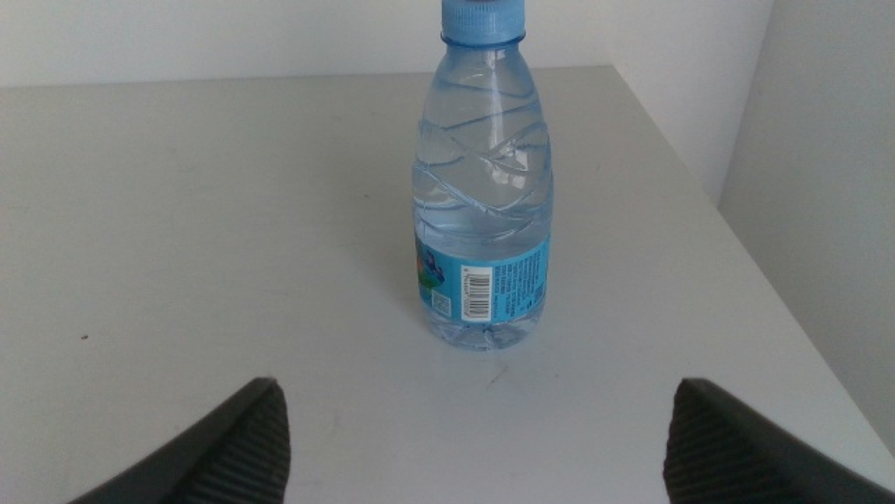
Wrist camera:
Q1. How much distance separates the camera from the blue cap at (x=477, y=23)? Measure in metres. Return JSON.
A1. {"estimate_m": 0.231}

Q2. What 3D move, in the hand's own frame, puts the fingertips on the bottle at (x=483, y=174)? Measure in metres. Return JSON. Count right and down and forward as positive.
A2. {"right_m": 0.007, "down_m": -0.011, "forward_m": 0.154}

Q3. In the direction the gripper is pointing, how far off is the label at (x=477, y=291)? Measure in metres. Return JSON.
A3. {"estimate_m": 0.163}

